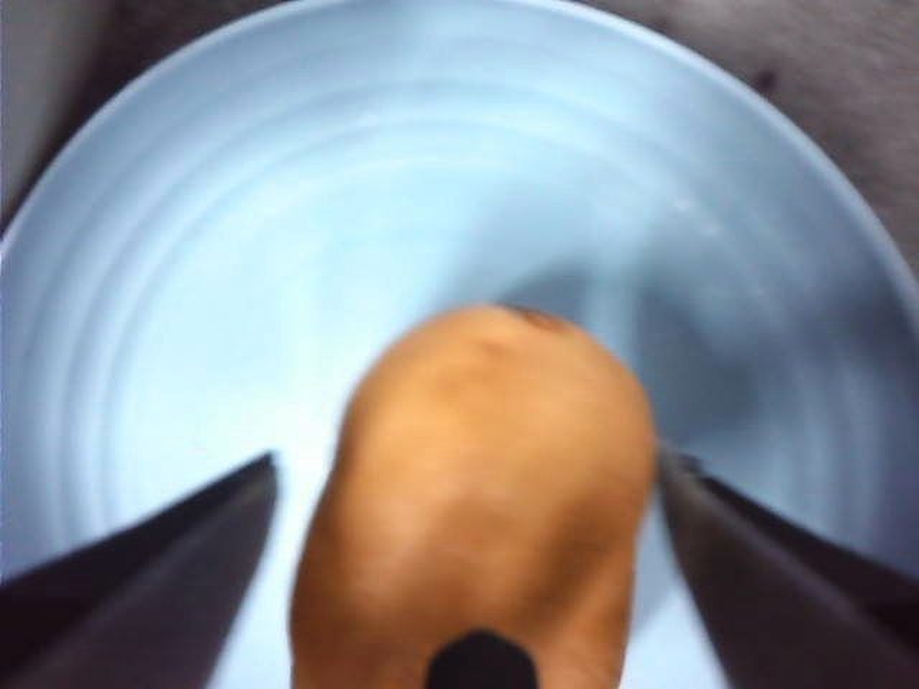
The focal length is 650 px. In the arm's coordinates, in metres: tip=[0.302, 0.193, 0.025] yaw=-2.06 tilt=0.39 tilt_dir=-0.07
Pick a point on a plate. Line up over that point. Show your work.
Plate: pixel (333, 172)
Where the gripper would land: (470, 467)
Gap right in the image ≈ -0.031 m
Gap up in the image ≈ 0.063 m
Image right, in the arm's axes = (cos(yaw), sin(yaw)) = (cos(-2.06), sin(-2.06)) = (-0.470, -0.883)
Image up, in the arm's axes = (-sin(yaw), cos(yaw)) = (0.883, -0.470)
Move = gap right × image right + gap up × image up = -0.031 × (-0.470, -0.883) + 0.063 × (0.883, -0.470) = (0.070, -0.002) m
Goal = tip + move = (0.302, 0.193) + (0.070, -0.002) = (0.372, 0.191) m
Distance to move = √(0.070² + (-0.002)²) = 0.070 m
Lined up before moving (within 0.02 m)? 0.070 ≥ 0.02, so no
